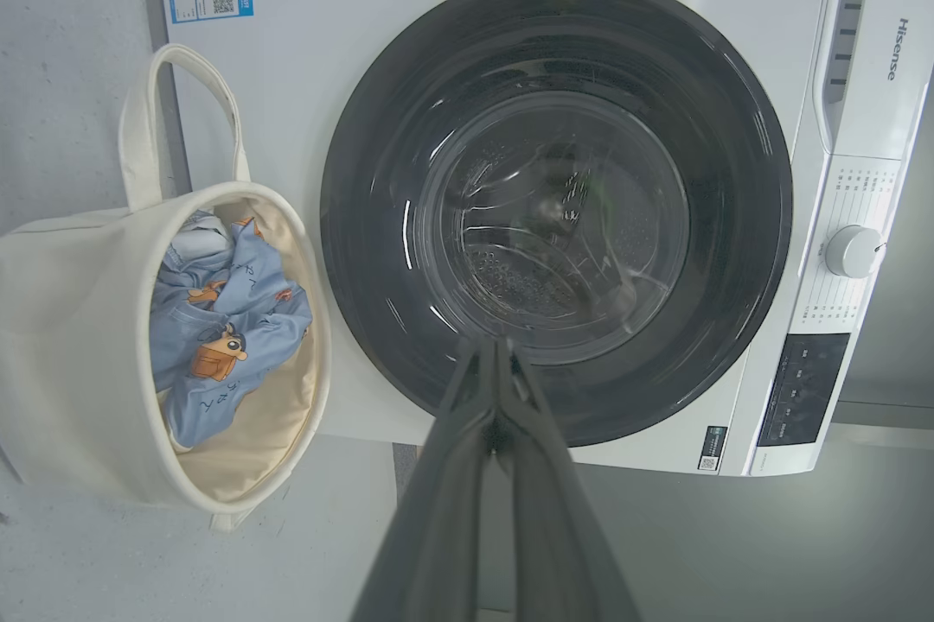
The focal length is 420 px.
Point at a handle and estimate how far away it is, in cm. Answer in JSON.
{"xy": [137, 141], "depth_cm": 30.5}
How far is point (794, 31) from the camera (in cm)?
39.1
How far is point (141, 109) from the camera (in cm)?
30.5
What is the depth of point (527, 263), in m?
0.54
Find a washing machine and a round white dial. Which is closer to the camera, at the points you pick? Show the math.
Washing machine: pixel (591, 178), depth ≈ 49.2 cm
Round white dial: pixel (852, 253), depth ≈ 43.8 cm
Comparison: 43.8 < 49.2
Closer: round white dial
